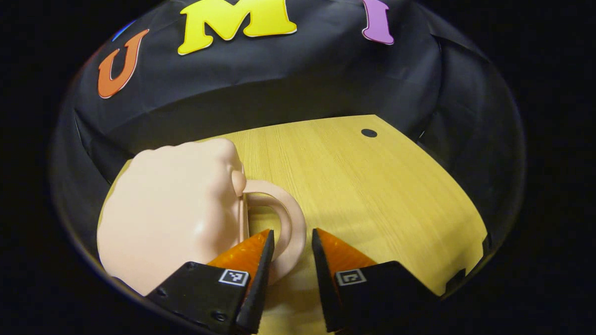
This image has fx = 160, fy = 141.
Roughly how far is the closed pink suitcase at column 177, row 207 from the table at column 376, row 193 in the actual scene in centimetres? Format: JSON

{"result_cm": 31.7}

please estimate depth for the closed pink suitcase at column 177, row 207
Measure in centimetres. Format: JSON

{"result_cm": 11.5}

Check if the table at column 376, row 193 is closer to camera than the surface at column 369, row 219. Format: JSON

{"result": false}

which one closer to camera, the surface at column 310, row 147 or the surface at column 332, row 112? Format: JSON

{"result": "surface at column 310, row 147"}

What's the as-the-crow-flies distance from the surface at column 332, row 112 to the surface at column 218, row 97 in centimetres? Format: JSON

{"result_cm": 36.5}

quick q: the surface at column 420, row 222 farther from cam than the surface at column 284, row 93? Format: JSON

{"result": false}

